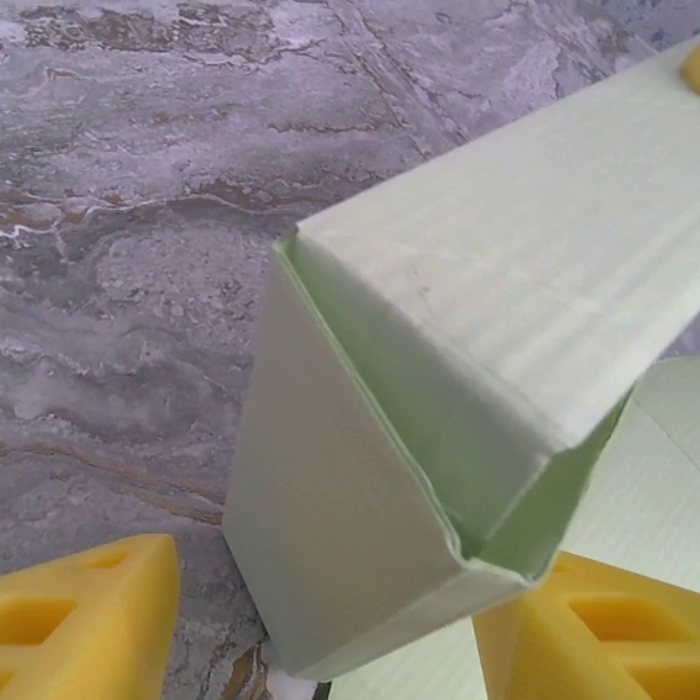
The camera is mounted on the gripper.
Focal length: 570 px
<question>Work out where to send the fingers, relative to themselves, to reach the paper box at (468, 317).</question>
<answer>right: 1.4 cm; up: 5.0 cm; back: 1.5 cm</answer>
